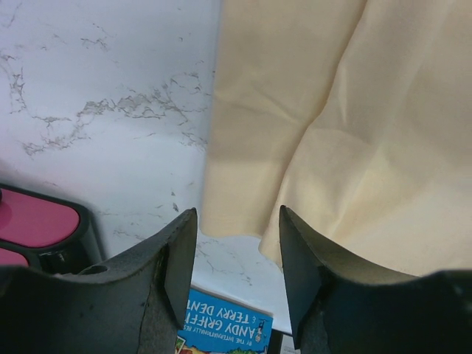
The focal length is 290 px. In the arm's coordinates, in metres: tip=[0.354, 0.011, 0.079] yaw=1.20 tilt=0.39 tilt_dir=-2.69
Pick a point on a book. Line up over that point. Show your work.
Book: pixel (220, 326)
Going straight down, the gripper lands at: (264, 153)
Gap right in the picture ~ -0.032 m
Gap up in the picture ~ -0.199 m
Picture right, in the arm's axes = (cos(yaw), sin(yaw)) = (cos(1.20), sin(1.20)) = (0.362, 0.932)
Picture up, in the arm's axes = (-sin(yaw), cos(yaw)) = (-0.932, 0.362)
Move = gap right * picture right + gap up * picture up = -0.032 * (0.362, 0.932) + (-0.199) * (-0.932, 0.362) = (0.174, -0.102) m
New position = tip + move = (0.354, 0.011) + (0.174, -0.102) = (0.528, -0.091) m
Distance to move = sqrt(0.174**2 + (-0.102)**2) = 0.202 m
Lined up before moving (within 0.02 m)? 0.202 >= 0.02, so no
